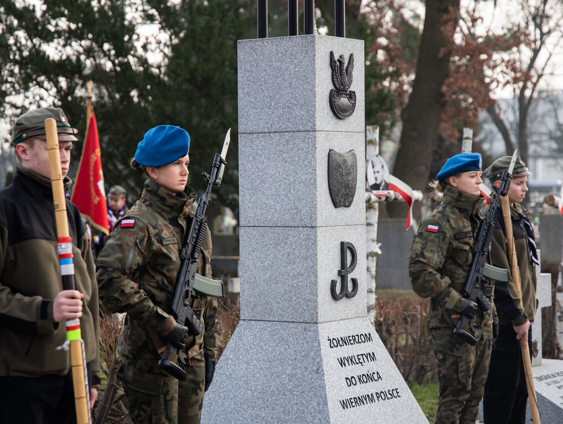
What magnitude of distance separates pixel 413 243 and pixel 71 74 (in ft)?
31.5

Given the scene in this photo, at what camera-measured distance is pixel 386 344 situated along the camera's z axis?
8.58m

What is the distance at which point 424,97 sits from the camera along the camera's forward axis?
55.6 ft

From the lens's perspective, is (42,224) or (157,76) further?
(157,76)

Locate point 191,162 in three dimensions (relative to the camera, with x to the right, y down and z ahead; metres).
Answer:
(-1.64, -0.89, 14.14)

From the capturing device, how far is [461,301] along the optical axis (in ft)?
17.2

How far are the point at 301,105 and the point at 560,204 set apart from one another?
6763 millimetres

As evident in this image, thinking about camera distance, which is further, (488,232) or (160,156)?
(488,232)

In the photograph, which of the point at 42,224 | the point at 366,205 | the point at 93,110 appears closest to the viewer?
the point at 42,224

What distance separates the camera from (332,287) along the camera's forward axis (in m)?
5.28

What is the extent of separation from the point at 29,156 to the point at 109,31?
9915 millimetres

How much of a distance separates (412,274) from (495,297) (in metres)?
0.91

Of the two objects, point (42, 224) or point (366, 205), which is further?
point (366, 205)

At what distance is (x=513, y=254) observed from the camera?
19.2 feet

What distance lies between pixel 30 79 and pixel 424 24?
8.70 m

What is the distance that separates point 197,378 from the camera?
4.10 meters

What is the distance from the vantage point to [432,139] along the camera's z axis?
17.1 meters

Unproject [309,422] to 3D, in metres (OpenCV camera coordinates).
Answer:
(0.18, 1.35, 4.99)

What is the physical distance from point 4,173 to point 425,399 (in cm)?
2817

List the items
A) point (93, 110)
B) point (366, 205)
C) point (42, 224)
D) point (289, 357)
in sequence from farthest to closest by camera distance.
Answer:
point (93, 110), point (366, 205), point (289, 357), point (42, 224)

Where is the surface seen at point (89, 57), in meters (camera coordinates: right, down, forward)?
(-3.36, -2.70, 13.65)

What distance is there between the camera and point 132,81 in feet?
44.7

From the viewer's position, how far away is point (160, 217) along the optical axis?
4070 millimetres
